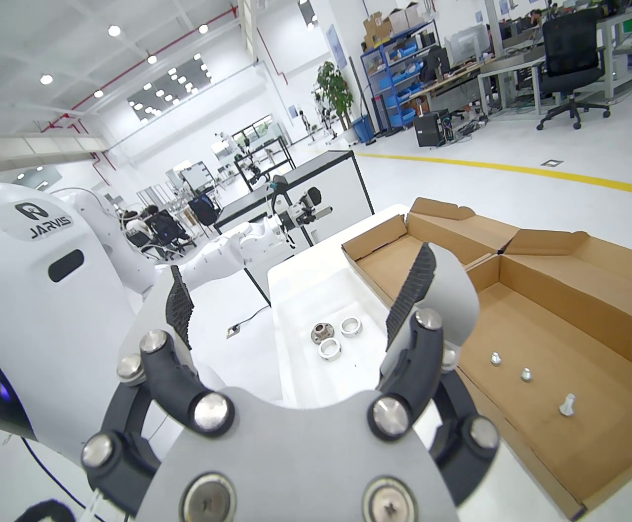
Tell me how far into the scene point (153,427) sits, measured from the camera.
approx. 0.35 meters
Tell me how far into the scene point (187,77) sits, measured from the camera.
approx. 5.70 meters
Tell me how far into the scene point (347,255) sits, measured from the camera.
approx. 0.70 meters
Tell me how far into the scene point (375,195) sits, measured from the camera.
approx. 2.96 meters
